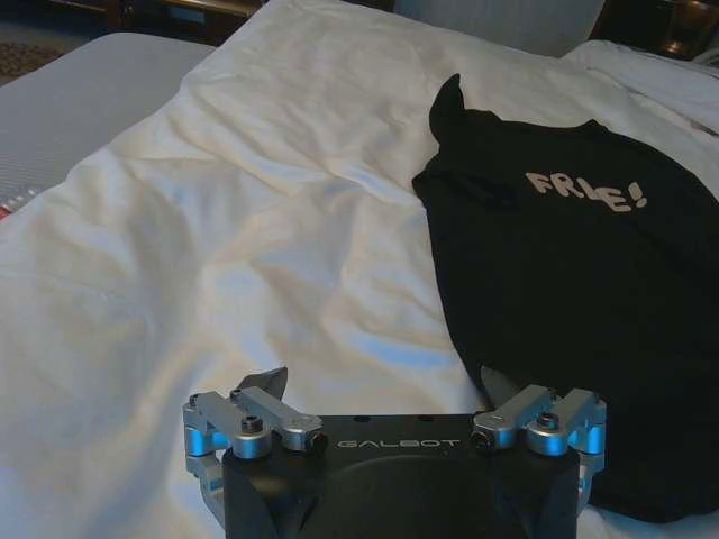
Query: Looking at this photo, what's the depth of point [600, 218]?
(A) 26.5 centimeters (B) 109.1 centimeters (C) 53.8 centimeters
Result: (C) 53.8 centimeters
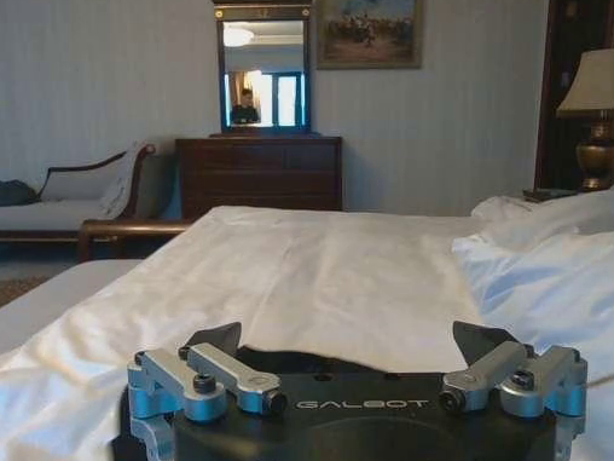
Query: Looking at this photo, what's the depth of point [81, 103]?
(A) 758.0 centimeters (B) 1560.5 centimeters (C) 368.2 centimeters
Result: (C) 368.2 centimeters
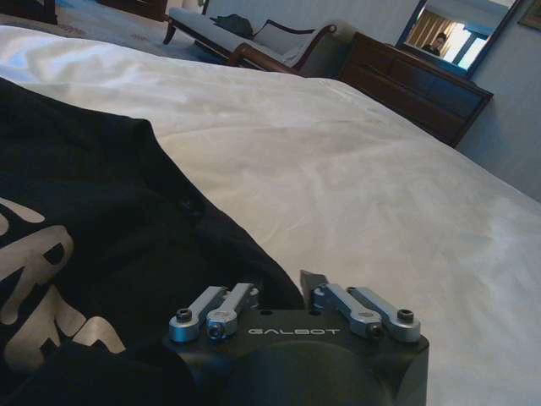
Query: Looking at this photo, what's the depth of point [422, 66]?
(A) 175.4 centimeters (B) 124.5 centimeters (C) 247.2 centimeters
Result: (C) 247.2 centimeters
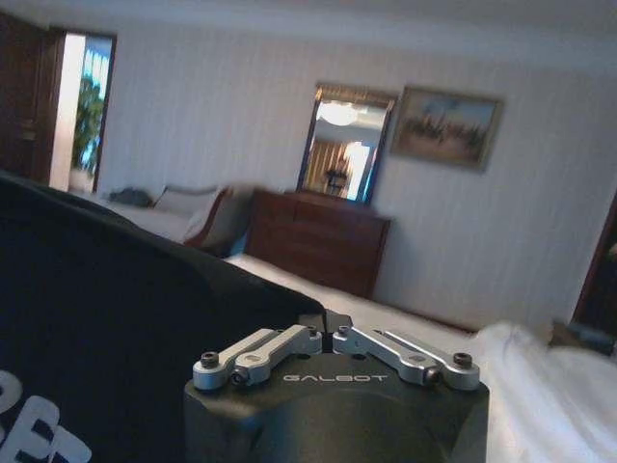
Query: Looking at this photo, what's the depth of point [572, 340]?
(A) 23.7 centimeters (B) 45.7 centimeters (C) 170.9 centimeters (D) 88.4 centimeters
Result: (C) 170.9 centimeters
